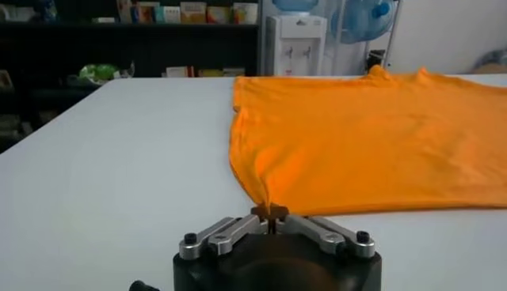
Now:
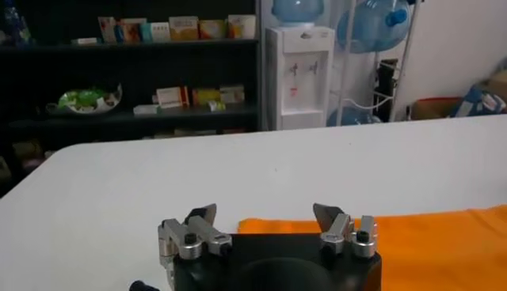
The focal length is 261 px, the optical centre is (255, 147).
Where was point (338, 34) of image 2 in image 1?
[331, 25]
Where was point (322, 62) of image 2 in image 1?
[314, 48]
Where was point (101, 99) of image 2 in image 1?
[116, 72]
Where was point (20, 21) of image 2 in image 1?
[50, 0]
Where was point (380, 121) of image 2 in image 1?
hidden
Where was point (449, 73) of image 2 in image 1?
[433, 67]
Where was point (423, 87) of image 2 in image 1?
hidden
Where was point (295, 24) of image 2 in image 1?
[292, 13]
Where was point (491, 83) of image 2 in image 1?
hidden
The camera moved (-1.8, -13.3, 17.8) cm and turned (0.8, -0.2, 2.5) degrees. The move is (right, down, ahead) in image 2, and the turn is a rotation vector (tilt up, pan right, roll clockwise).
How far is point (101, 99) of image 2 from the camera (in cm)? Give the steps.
In image 1: (116, 72)
Lens distortion: small
With the camera's turn undone = (116, 72) rotated by (-0.8, 0.2, -2.5) degrees = (115, 82)
Parallax in y = 82 - 99 = -17 px
Pixels from centre = 82 - 147 = -65 px
Depth = (focal length · move down - pixels from centre · move ahead) / parallax = (261 · (-13.3) - (-65) · 17.8) / (-17) = (-3471.3 - (-1157)) / (-17) = -2314.3 / (-17) = 136.1 cm
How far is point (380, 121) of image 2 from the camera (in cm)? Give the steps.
In image 1: hidden, so can't triangulate
Depth by eye ≈ 168.6 cm
